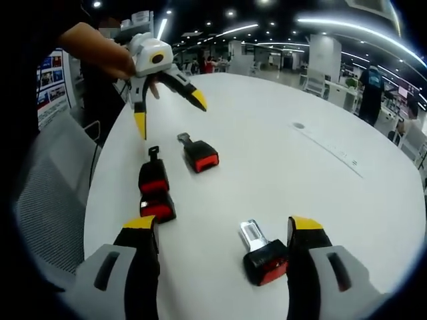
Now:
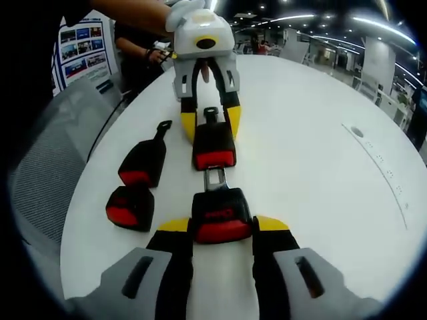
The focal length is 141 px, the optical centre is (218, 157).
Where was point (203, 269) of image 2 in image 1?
[223, 226]
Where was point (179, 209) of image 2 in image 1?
[192, 199]
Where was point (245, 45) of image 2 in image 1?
[193, 63]
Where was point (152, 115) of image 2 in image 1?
[136, 143]
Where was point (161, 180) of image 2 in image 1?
[170, 185]
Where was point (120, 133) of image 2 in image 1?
[111, 162]
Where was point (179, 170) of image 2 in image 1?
[180, 176]
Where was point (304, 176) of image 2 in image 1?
[263, 161]
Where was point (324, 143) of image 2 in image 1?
[273, 139]
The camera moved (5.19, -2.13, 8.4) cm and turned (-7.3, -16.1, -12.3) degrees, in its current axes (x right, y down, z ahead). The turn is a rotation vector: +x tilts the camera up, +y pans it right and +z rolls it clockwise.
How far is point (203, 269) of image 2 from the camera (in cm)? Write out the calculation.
In image 1: (223, 226)
Lens distortion: too large to triangulate
Depth by eye ~ 9.4 cm
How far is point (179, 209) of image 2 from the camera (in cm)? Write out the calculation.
In image 1: (192, 199)
Lens distortion: too large to triangulate
Depth by eye ~ 13.9 cm
